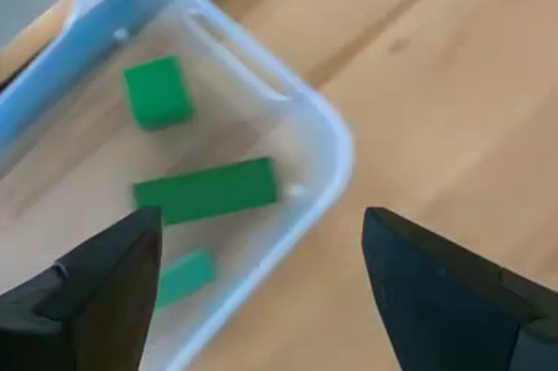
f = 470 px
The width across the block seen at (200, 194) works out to 25 millimetres.
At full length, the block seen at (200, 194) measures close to 74 millimetres.
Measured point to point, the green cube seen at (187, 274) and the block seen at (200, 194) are 46 millimetres apart.
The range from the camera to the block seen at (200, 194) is 248 millimetres.
